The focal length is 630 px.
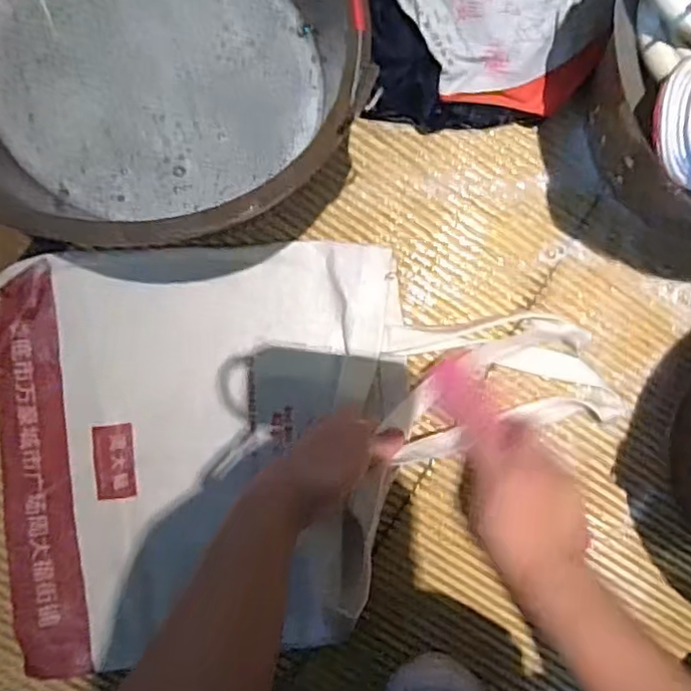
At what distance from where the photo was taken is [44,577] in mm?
545

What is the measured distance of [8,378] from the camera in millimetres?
542

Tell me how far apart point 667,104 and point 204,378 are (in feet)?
1.308

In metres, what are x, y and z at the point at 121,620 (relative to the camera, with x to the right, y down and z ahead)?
(-0.176, 0.221, 0.531)

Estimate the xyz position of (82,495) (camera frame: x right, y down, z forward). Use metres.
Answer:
(-0.209, 0.123, 0.544)

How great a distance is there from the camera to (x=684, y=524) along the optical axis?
1.730 ft

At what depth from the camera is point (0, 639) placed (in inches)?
21.63

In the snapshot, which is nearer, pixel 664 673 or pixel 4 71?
pixel 664 673

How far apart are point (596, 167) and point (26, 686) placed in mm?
645

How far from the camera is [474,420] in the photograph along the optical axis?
0.533 meters

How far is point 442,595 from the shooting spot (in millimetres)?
542

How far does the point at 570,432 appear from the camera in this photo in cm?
53.7

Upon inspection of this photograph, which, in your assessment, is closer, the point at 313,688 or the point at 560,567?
the point at 560,567

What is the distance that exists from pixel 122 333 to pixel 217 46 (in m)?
0.237

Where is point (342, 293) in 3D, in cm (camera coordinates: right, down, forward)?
(0.1, -4.2, 52.5)

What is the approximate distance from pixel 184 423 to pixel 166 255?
0.458 feet

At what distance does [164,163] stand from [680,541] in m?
0.527

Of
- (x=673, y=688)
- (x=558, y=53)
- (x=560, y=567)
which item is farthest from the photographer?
(x=558, y=53)

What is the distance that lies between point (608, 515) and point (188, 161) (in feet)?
1.475

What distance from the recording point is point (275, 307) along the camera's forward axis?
541 mm

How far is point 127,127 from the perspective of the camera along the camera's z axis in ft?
1.502

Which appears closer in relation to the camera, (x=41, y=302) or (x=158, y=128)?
(x=158, y=128)

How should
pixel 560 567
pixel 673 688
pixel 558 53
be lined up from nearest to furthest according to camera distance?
pixel 673 688, pixel 560 567, pixel 558 53
